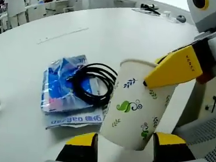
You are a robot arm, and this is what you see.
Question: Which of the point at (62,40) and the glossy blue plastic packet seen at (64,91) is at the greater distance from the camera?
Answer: point at (62,40)

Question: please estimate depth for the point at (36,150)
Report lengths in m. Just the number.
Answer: 0.165

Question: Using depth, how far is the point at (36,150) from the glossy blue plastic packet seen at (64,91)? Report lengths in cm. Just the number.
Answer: 12.5

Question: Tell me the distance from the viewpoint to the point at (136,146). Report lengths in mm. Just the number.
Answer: 102

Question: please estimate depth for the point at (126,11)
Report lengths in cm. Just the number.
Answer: 116.2

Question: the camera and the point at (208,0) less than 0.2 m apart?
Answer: yes

